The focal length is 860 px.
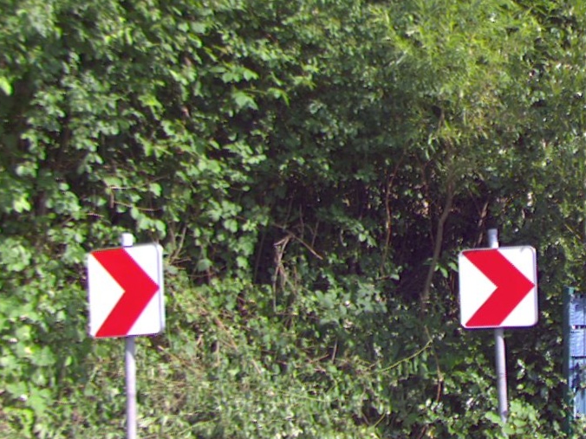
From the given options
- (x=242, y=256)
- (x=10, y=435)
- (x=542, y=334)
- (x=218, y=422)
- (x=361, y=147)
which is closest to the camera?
(x=10, y=435)

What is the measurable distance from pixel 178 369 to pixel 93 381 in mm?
864

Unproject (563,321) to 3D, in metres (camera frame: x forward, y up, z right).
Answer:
(5.71, -0.67, 1.85)

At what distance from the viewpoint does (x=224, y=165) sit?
7017mm

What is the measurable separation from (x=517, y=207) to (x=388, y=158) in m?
2.38

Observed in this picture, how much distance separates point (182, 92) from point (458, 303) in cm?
230

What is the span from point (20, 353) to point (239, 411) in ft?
4.40

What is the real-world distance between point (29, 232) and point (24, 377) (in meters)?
0.97

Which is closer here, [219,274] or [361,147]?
[361,147]

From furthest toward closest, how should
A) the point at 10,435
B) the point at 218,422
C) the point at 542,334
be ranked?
the point at 542,334, the point at 218,422, the point at 10,435

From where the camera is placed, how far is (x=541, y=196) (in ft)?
19.7

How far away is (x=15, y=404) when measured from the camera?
5.08m

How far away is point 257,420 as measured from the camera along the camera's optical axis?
18.0 feet

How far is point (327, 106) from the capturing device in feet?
20.6

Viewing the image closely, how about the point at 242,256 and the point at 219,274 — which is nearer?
the point at 219,274

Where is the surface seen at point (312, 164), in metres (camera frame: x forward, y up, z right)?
(6.44, 0.38, 0.16)

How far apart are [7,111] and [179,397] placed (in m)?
1.93

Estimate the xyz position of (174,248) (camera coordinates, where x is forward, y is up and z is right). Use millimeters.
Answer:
(6367, -211, -841)

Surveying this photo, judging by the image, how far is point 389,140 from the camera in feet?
19.7

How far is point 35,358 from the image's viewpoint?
5224 millimetres

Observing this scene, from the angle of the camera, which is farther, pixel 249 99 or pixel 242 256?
pixel 242 256

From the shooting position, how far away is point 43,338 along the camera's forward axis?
5649mm

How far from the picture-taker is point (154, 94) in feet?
18.7
